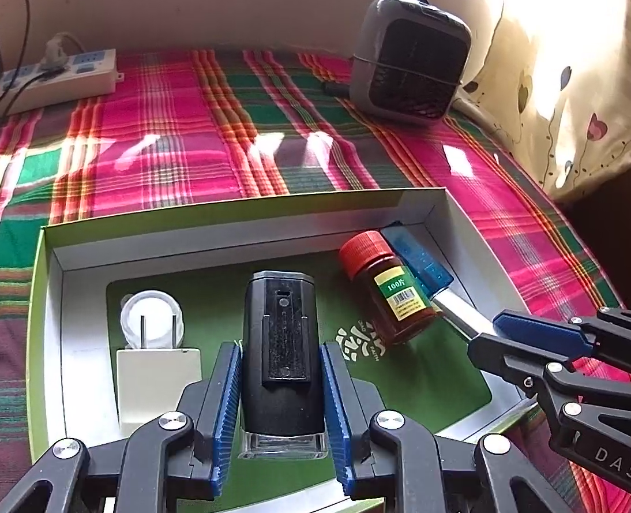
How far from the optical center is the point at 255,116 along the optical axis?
30.1 centimetres

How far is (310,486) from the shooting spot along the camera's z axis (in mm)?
127

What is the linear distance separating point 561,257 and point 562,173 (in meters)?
0.263

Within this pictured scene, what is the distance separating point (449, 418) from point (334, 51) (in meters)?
0.489

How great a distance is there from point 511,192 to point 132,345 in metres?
0.375

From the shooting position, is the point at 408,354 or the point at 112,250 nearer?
the point at 112,250

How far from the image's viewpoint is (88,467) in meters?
0.058

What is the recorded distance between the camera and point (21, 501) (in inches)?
1.55

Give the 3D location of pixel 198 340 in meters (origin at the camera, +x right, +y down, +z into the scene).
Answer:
(-0.054, 0.039, 0.156)

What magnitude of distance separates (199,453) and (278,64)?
1.428 ft

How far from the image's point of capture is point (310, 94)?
360mm

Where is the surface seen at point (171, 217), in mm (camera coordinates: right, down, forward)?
(-69, -19, 162)

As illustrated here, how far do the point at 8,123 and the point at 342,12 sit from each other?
438 mm

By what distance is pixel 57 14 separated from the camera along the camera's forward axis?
0.269 m

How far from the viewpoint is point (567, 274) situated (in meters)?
0.279

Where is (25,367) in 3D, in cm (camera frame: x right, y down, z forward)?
(-13.5, 5.3, 12.0)

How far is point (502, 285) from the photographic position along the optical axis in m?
0.195

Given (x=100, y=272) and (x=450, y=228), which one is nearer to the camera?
(x=100, y=272)

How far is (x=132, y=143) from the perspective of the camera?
236 mm

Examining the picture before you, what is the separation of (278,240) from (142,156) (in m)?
0.121

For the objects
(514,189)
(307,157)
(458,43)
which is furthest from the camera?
(514,189)

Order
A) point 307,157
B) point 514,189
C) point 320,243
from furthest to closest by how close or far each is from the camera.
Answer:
point 514,189 > point 307,157 > point 320,243

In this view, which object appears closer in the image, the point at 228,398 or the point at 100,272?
the point at 228,398
